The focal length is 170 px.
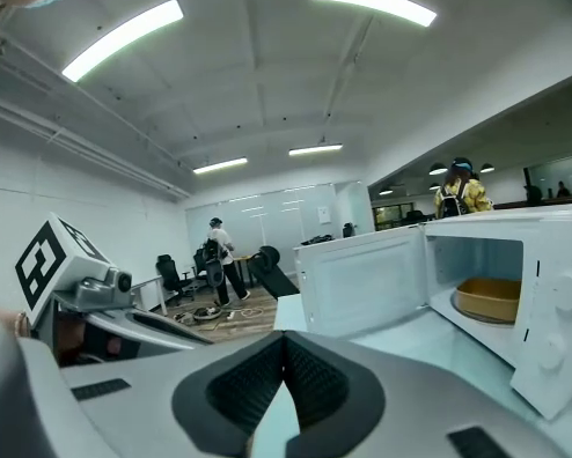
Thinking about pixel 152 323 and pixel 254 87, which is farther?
pixel 254 87

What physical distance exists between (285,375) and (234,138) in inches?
189.94

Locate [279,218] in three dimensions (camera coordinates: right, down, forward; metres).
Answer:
(-0.176, -0.307, 4.846)

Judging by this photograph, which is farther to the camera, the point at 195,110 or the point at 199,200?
the point at 199,200

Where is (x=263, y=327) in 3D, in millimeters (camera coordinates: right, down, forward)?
(-288, 1265, 2022)

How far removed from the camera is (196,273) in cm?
439.5

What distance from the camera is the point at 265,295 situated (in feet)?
10.88

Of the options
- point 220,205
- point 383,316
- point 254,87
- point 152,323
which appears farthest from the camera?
point 220,205

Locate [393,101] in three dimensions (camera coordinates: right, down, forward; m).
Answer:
(2.285, -2.786, 3.000)

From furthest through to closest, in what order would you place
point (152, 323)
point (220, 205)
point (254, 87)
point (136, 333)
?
point (220, 205), point (254, 87), point (152, 323), point (136, 333)

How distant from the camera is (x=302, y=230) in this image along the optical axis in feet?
15.82

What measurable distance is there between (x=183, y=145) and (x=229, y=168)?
1497mm

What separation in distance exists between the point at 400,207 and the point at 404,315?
5.47m

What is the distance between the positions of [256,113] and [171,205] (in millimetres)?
3347

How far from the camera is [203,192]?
16.121ft

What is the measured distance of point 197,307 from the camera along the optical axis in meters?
3.03

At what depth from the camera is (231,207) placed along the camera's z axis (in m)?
4.87

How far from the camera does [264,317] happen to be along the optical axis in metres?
2.34

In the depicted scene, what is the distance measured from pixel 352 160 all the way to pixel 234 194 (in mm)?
3693

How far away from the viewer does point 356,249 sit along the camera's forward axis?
41.6 centimetres

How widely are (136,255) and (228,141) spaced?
3.43 m

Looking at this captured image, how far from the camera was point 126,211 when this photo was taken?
2834mm

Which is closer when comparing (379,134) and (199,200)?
(379,134)
